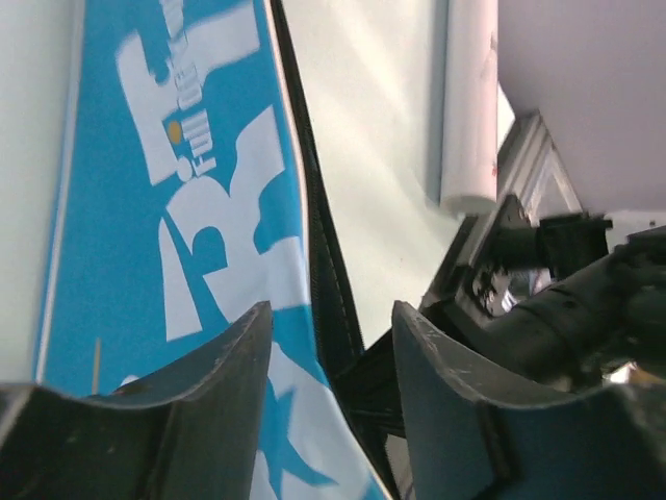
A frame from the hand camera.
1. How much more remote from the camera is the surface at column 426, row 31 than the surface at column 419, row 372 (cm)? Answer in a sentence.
The surface at column 426, row 31 is 44.0 cm farther back.
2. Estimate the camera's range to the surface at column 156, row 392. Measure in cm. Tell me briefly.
Roughly 7.1 cm.
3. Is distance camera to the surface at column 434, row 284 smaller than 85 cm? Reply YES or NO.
YES
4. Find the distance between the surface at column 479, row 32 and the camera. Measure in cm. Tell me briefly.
51.5 cm.
